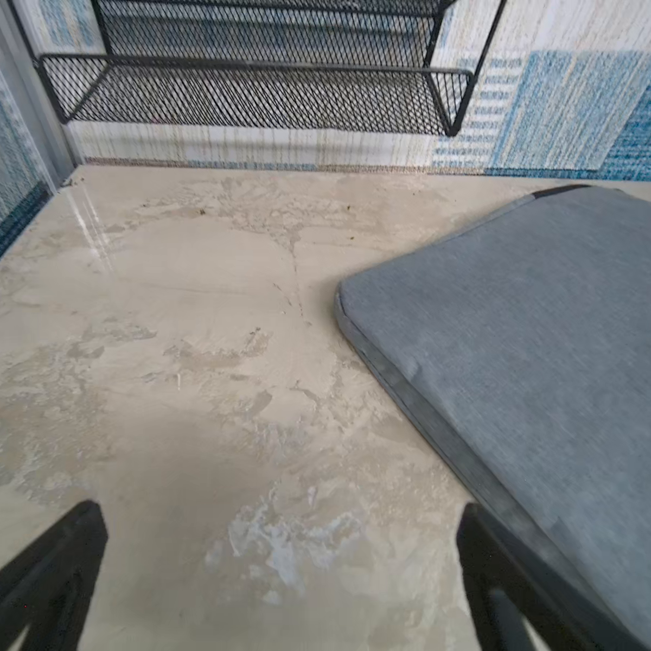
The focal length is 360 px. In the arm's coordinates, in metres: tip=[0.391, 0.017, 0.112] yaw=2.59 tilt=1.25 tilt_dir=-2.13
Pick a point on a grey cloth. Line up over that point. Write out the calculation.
Grey cloth: at (612, 364)
Spot straight below the gripper: (288, 600)
Error right in the picture: about 0.180 m
Error up in the picture: about 0.092 m
Picture right, in the arm's axes = (cos(yaw), sin(yaw)) = (cos(2.59), sin(2.59)) = (-0.852, 0.524)
Picture up, in the arm's axes = (-sin(yaw), cos(yaw)) = (-0.524, -0.852)
Move = error right * picture right + error up * picture up = 0.180 * (-0.852, 0.524) + 0.092 * (-0.524, -0.852) = (-0.202, 0.016) m
Goal = tip + move = (0.391, 0.017) + (-0.202, 0.016) = (0.189, 0.033) m
Length of the move = sqrt((-0.202)^2 + 0.016^2) = 0.203 m
Lined up before moving (within 0.02 m)? 0.203 >= 0.02, so no
